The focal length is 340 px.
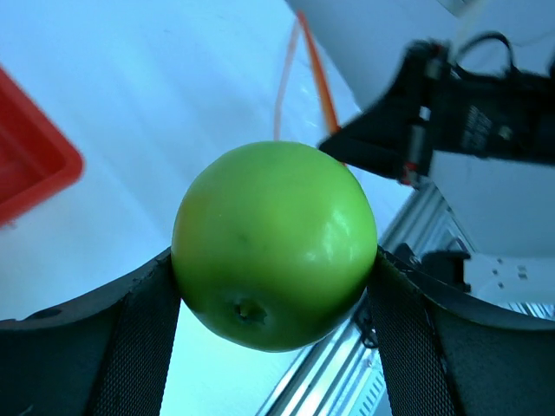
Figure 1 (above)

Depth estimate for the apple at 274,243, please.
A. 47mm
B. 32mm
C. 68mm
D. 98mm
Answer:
D
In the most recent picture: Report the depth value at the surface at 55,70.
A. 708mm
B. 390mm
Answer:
B
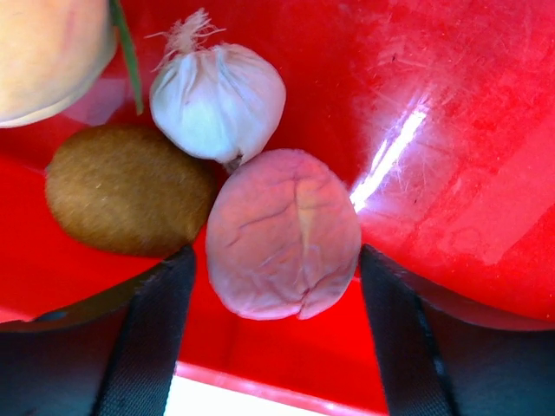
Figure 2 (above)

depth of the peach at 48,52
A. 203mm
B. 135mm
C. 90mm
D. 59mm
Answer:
C
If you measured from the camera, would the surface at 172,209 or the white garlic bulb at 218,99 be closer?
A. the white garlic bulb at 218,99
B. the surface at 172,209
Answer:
A
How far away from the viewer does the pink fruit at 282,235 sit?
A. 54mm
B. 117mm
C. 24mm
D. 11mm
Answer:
B
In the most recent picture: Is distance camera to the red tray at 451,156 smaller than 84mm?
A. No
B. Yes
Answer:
A
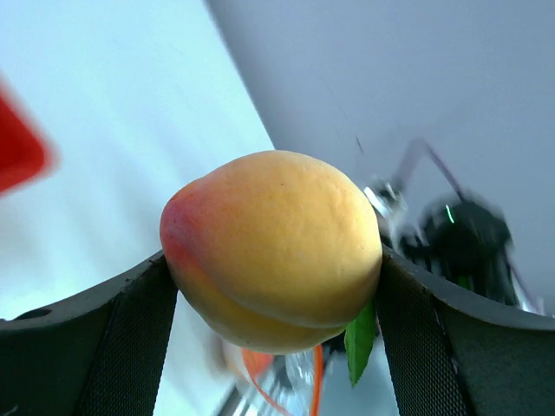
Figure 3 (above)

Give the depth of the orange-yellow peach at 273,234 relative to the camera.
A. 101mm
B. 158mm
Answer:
A
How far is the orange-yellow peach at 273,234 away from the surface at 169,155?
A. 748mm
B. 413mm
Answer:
B
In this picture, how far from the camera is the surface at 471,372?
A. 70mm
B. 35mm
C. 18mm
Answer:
A
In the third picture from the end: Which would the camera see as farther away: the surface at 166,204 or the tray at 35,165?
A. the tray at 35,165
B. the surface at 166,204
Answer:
B
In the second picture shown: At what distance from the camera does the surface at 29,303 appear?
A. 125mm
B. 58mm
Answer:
A
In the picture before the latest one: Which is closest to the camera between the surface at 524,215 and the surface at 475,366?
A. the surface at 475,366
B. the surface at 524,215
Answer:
A
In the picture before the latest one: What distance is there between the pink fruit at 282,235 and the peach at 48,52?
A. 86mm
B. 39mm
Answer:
A
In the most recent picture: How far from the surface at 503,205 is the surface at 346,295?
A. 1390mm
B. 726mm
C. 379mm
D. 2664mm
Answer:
B
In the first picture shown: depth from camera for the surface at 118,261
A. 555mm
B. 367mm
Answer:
B
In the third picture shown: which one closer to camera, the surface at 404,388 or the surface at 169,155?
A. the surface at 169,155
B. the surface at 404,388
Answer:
B
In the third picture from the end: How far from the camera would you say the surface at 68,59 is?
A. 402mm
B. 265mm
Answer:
A
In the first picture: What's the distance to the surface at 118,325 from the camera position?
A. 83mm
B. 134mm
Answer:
A
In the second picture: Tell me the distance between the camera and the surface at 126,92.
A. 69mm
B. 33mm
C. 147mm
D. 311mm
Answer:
C
